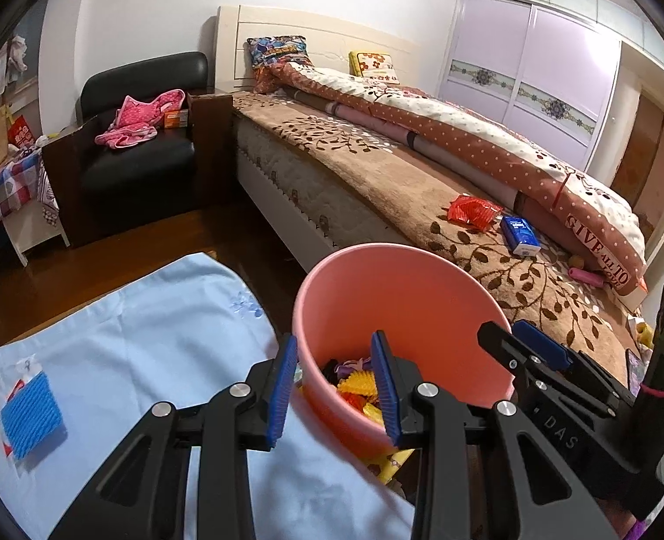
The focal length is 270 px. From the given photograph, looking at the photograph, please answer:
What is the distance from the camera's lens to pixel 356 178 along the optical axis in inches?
20.47

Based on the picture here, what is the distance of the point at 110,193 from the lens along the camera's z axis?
0.815m

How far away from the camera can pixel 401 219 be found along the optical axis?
0.444 meters

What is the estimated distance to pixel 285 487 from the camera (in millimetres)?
141

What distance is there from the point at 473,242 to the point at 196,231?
1066mm

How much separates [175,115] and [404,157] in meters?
1.184

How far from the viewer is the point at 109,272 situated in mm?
823

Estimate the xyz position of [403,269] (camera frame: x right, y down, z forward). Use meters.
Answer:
(0.086, 0.000, 0.316)

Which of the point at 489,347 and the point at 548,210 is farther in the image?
the point at 548,210

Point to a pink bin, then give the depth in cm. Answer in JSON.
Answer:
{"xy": [403, 289], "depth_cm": 32.9}

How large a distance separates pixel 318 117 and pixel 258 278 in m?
0.612

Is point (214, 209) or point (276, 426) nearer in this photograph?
point (276, 426)

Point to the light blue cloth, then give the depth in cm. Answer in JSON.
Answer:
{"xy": [158, 354], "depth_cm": 19.6}

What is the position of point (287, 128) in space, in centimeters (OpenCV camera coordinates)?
(-13.7, -43.4, 73.8)

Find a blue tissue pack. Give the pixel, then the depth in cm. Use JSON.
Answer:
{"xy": [521, 236], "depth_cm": 35.7}

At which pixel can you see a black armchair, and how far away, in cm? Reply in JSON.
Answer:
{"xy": [141, 149], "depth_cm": 85.3}

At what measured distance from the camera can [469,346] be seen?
0.934 ft

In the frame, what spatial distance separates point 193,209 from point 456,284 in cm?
120.2

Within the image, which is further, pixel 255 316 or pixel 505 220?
pixel 505 220

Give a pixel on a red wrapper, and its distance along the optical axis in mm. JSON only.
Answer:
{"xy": [473, 212], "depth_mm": 399}

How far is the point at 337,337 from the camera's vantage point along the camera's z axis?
36.7 cm

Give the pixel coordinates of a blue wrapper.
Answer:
(29, 409)

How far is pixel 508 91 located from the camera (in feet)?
5.585
